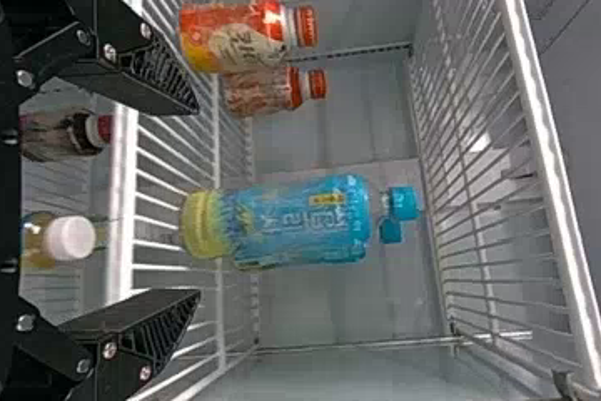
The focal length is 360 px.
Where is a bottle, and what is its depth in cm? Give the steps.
Location: (239, 37)
Endpoints: (181, 39), (316, 33)
Size in pixels = √((316 − 181)² + (39 − 33)²) = 135 px
Physical size ≈ 12.7 cm
Depth = focal length × physical size / size in pixels = 360 × 12.7 / 135 = 33.9 cm
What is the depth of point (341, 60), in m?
0.615
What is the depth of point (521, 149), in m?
0.571
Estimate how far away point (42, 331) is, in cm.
9.1
